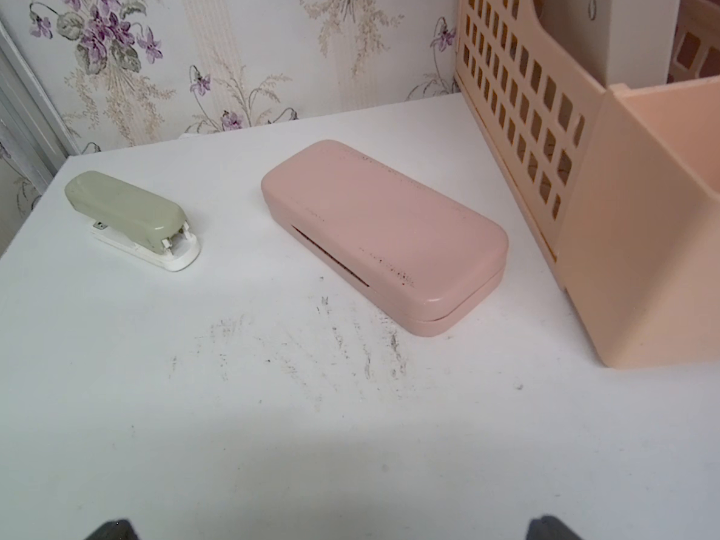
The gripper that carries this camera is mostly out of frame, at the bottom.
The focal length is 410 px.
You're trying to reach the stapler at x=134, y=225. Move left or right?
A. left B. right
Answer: A
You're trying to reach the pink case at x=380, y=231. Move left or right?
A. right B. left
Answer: A
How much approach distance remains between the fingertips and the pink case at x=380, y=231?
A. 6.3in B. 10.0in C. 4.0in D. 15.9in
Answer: A
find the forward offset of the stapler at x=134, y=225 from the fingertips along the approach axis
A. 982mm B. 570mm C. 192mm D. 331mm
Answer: C
